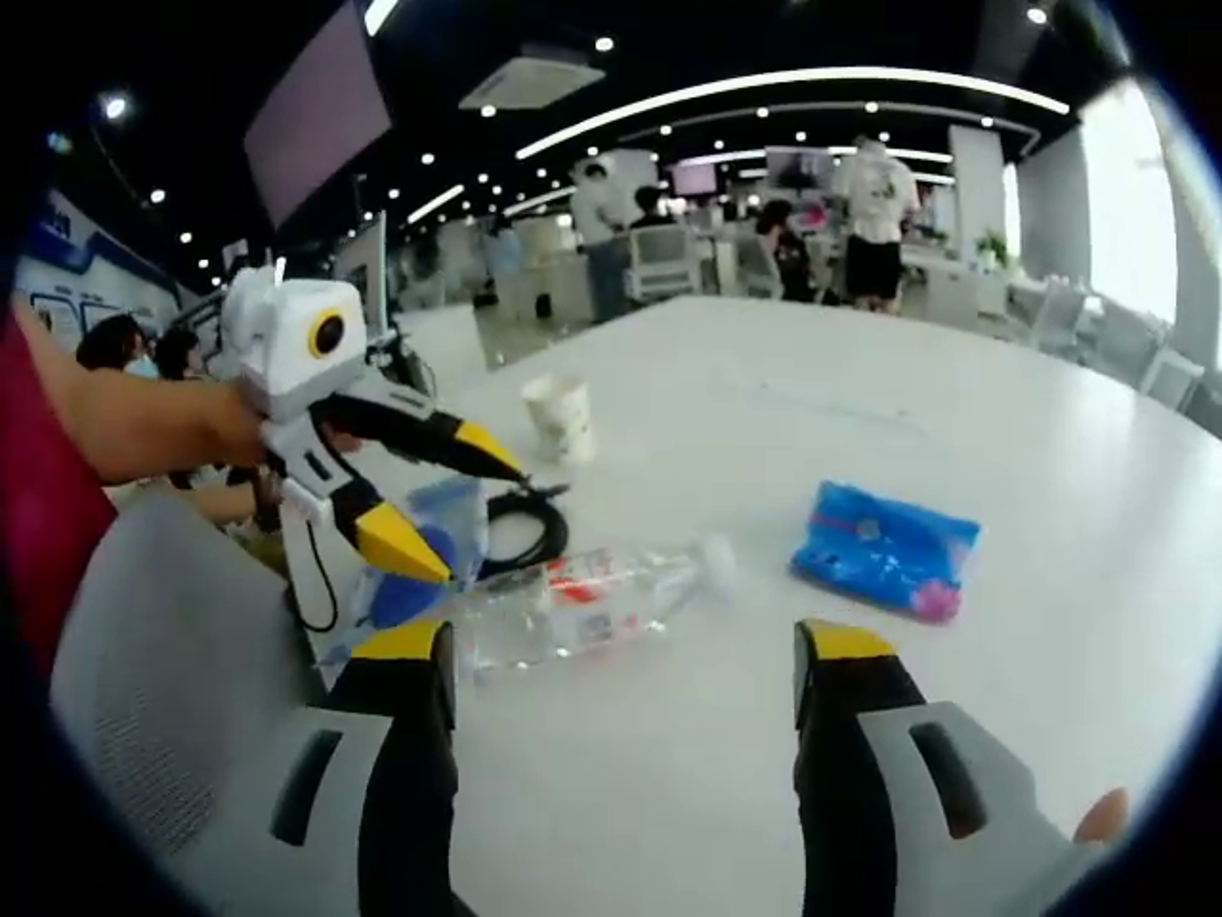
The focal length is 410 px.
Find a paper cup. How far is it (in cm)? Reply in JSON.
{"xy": [558, 400], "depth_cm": 39.4}
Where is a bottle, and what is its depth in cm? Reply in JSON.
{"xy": [558, 610], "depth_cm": 20.6}
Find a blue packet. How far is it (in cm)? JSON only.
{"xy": [881, 549], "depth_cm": 23.4}
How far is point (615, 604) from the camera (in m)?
0.211
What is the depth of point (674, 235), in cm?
271.2
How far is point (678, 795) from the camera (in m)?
0.143
